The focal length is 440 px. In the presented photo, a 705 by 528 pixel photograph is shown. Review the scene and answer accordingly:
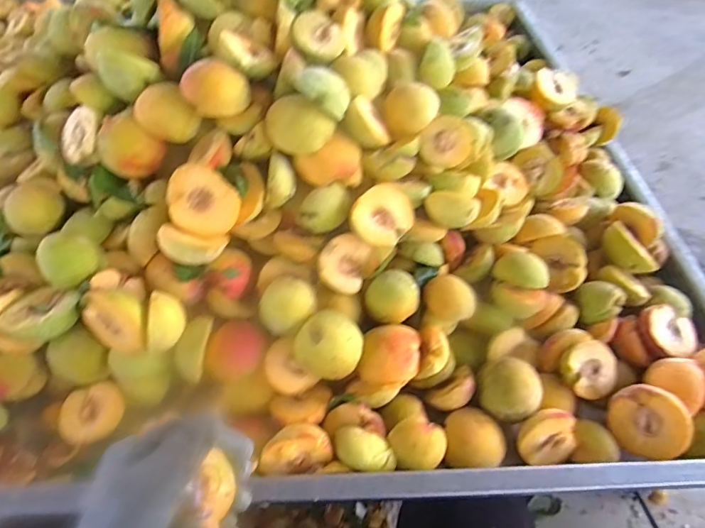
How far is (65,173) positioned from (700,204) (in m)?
1.624

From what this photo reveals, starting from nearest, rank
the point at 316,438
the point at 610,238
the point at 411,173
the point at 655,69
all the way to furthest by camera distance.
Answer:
the point at 316,438 < the point at 411,173 < the point at 610,238 < the point at 655,69

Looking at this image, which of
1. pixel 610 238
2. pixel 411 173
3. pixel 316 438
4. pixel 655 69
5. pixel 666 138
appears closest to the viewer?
pixel 316 438

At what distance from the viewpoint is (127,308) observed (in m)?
0.423

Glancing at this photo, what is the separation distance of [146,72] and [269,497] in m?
0.439

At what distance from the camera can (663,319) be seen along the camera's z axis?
50.6 centimetres

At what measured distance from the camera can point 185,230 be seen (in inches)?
17.79

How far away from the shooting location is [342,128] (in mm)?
465

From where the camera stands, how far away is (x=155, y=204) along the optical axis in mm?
474

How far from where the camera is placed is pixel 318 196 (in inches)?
18.34

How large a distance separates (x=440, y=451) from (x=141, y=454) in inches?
10.74

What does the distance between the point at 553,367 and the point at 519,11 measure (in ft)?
2.941

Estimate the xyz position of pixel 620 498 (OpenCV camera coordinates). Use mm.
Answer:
(495, 434, 816)

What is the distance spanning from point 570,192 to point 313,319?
41.8 cm

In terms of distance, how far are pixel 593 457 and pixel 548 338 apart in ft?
0.422

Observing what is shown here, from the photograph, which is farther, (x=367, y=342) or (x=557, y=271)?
(x=557, y=271)

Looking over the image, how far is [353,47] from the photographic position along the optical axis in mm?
513

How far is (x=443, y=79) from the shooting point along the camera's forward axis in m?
0.539

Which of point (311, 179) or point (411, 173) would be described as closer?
point (311, 179)

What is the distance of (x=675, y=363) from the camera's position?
1.557ft

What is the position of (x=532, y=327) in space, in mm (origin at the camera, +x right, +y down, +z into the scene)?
(211, 75, 518)

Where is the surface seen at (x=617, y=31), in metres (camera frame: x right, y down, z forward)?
(1.189, -1.045, 1.986)

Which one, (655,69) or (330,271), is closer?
(330,271)
